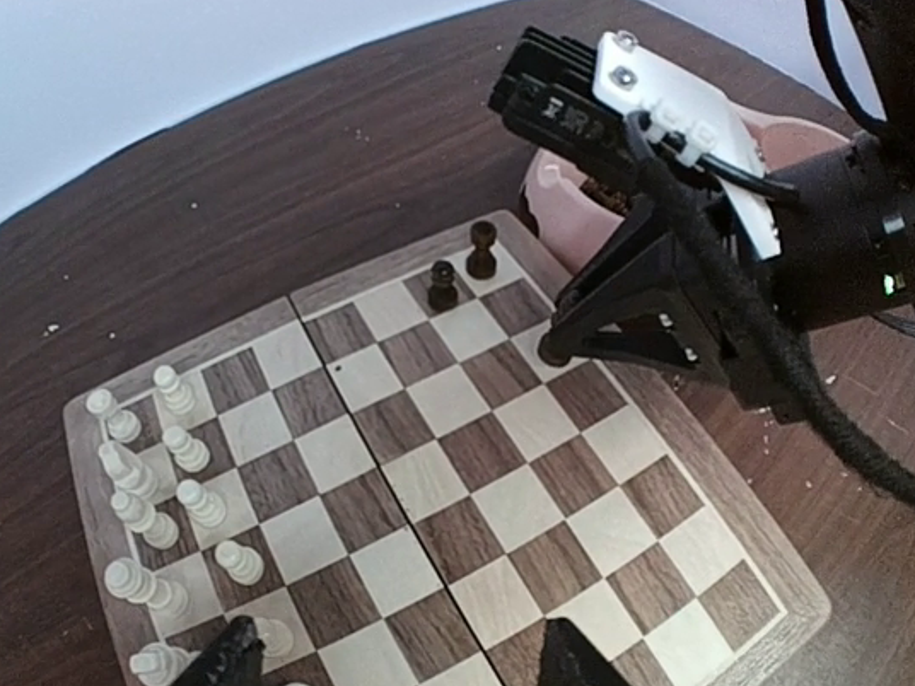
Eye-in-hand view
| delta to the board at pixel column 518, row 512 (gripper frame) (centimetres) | right 4.9, down 7.3 and forward 12.2 |
